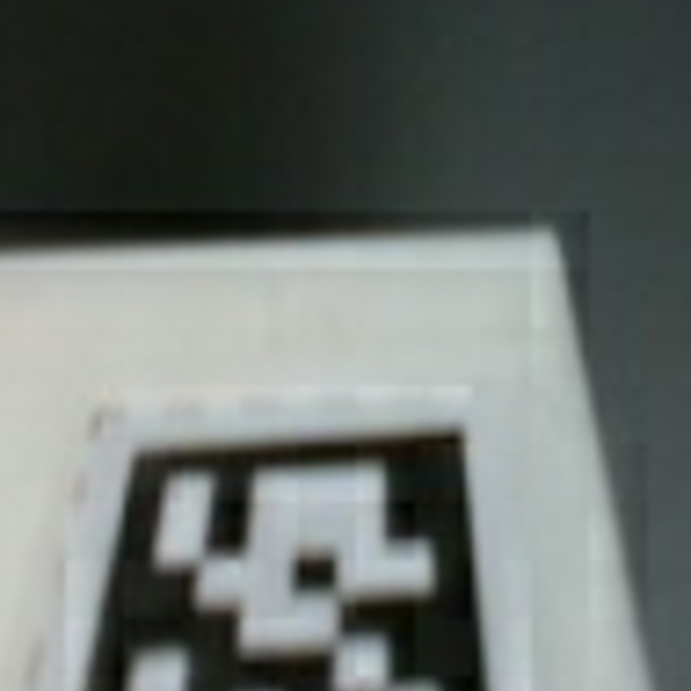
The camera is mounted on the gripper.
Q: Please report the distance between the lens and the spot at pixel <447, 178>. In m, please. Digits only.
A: 0.147
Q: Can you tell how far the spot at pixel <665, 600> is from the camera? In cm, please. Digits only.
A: 16.3
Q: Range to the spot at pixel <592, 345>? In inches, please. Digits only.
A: 6.1
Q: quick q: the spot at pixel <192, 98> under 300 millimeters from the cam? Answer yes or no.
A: yes
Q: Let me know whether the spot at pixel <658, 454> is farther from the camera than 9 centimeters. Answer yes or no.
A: yes
